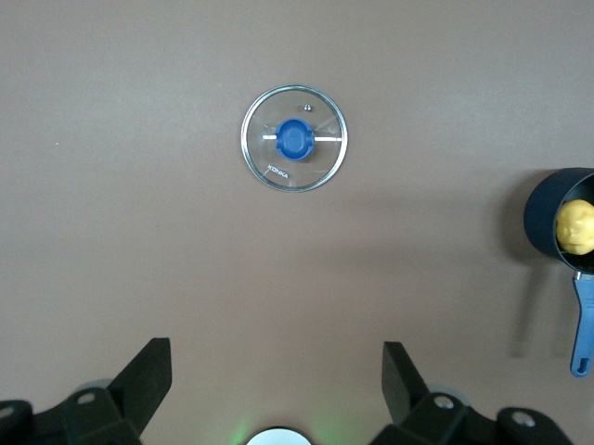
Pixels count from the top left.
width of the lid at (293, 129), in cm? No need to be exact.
About 17 cm.

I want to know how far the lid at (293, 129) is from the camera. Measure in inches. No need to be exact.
About 21 in.

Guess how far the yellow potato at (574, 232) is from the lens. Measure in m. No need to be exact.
About 0.56 m.

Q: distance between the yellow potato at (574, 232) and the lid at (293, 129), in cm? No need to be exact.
About 46 cm.

